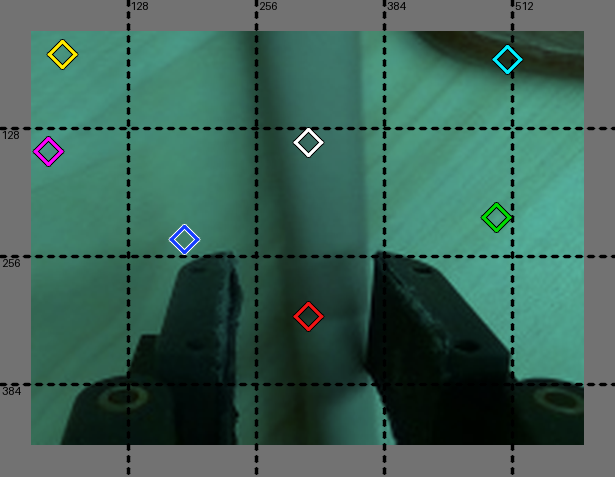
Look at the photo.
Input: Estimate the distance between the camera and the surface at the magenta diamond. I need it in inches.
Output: approximately 4.7 inches
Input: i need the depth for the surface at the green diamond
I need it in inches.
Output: approximately 5.4 inches
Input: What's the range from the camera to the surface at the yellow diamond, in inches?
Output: approximately 4.8 inches
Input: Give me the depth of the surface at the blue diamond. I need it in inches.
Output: approximately 4.9 inches
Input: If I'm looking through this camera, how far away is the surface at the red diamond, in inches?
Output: approximately 4.3 inches
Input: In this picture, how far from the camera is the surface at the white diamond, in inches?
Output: approximately 4.2 inches
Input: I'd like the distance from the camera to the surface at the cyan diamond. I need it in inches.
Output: approximately 5.0 inches
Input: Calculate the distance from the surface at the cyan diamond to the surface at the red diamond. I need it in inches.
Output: approximately 2.7 inches
